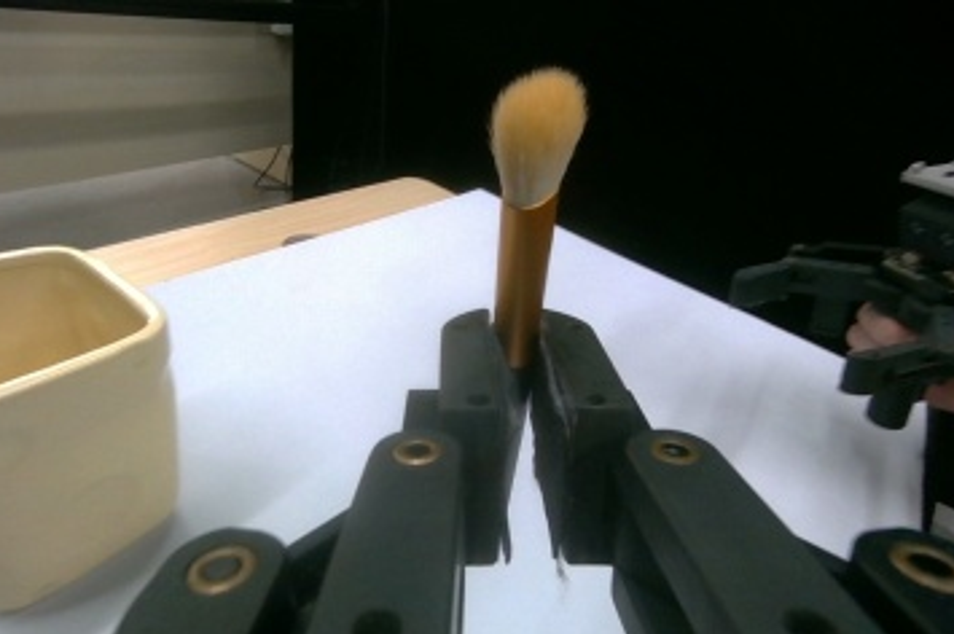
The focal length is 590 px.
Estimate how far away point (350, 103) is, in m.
1.463
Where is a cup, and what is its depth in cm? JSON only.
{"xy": [30, 396], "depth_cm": 17.9}
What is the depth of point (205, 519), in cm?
27.4
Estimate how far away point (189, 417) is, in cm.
32.4
